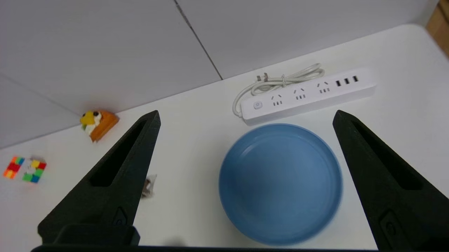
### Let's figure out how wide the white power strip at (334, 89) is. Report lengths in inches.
2.2

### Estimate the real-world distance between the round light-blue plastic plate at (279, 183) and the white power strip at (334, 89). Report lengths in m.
0.192

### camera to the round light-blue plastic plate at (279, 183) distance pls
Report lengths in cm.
38.8

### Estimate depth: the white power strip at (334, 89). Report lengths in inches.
15.8

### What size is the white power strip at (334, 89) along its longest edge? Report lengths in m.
0.237

